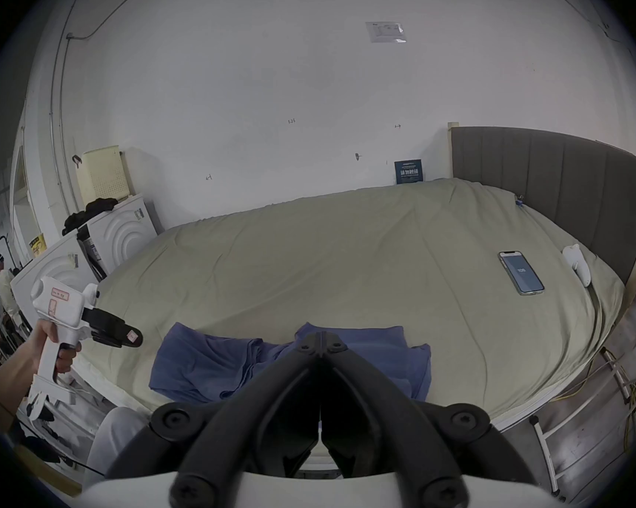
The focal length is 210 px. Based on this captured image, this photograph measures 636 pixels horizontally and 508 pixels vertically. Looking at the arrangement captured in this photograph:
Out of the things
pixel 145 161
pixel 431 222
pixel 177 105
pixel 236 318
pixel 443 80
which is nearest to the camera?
pixel 236 318

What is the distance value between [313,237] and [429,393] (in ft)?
1.797

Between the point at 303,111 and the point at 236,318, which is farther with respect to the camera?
the point at 303,111

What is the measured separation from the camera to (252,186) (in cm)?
127.1

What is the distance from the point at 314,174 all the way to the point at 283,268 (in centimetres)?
85.2

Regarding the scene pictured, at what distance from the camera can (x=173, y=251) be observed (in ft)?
2.746

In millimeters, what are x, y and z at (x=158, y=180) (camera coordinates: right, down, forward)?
(-1250, -560, 1269)

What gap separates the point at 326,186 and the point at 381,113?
564 mm

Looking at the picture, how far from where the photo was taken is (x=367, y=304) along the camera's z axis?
15.04 inches

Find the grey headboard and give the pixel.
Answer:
(541, 184)

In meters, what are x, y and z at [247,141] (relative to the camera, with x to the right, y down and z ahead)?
(-0.438, -0.693, 1.127)

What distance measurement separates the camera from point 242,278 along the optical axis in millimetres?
537

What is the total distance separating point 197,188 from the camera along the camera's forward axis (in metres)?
1.291

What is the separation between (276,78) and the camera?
92.8 centimetres

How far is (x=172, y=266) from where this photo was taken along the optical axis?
2.297ft

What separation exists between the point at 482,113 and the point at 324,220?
131.4 cm

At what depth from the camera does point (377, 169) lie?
1171 mm

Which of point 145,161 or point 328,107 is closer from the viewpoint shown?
point 328,107

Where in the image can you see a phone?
(521, 273)

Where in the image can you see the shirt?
(204,364)
